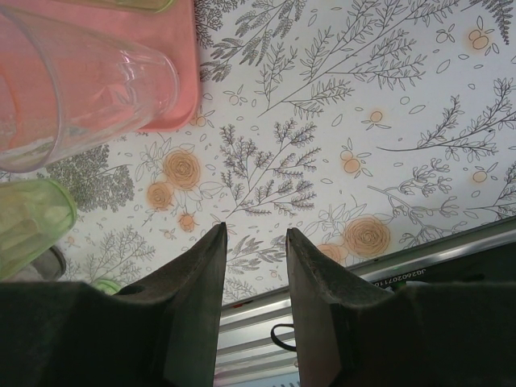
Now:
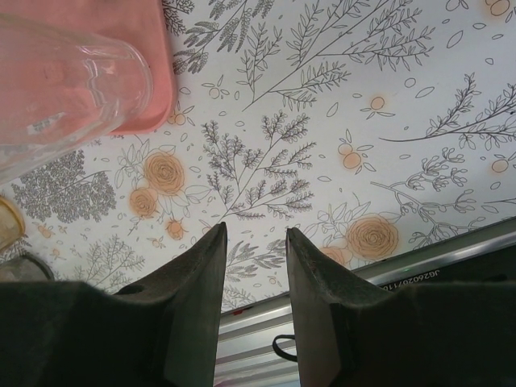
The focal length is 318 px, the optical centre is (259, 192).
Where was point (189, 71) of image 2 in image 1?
[213, 79]
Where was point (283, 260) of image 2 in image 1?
[284, 255]
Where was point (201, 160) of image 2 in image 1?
[217, 159]
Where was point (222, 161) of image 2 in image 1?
[236, 161]
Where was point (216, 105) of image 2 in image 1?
[235, 110]
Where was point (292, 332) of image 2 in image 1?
[291, 322]
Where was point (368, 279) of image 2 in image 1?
[363, 276]
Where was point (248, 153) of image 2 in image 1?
[260, 155]
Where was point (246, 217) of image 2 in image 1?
[253, 213]
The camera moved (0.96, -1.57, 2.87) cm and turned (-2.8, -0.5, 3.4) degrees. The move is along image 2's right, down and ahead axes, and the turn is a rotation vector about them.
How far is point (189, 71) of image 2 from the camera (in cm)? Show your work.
Same point in image 1: (213, 79)
Lens distortion: small
With the camera's turn undone = (213, 79) rotated by (2.8, 0.5, -3.4) degrees = (208, 64)
Parallax in x = 208 - 189 = 19 px
Pixels from centre = 208 - 259 = -51 px
Depth = (focal length * move right - pixels from centre * move ahead) / parallax = (318 * 0.96 - (-51) * 2.87) / 19 = (305.28 - (-146.37)) / 19 = 451.65 / 19 = 23.8 cm
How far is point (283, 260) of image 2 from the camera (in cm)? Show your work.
Same point in image 1: (284, 255)
Lens distortion: small
With the camera's turn undone = (284, 255) rotated by (2.8, 0.5, -3.4) degrees = (290, 237)
Parallax in y = 237 - 260 = -23 px
Pixels from centre = 237 - 192 = 45 px
Depth = (focal length * move down - pixels from centre * move ahead) / parallax = (318 * (-1.57) - 45 * 2.87) / (-23) = (-499.26 - 129.15) / (-23) = -628.41 / (-23) = 27.3 cm
